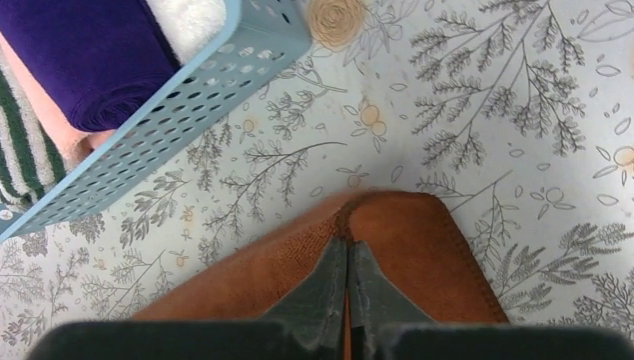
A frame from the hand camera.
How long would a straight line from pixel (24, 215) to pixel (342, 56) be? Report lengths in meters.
0.246 metres
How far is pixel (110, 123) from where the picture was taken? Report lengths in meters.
0.248 metres
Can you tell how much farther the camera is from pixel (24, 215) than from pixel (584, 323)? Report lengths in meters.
0.095 metres
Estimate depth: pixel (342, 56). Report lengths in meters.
0.271 metres
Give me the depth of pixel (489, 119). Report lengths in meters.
0.229 metres
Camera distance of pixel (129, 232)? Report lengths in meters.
0.396 metres
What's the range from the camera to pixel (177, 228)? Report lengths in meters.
0.364 metres
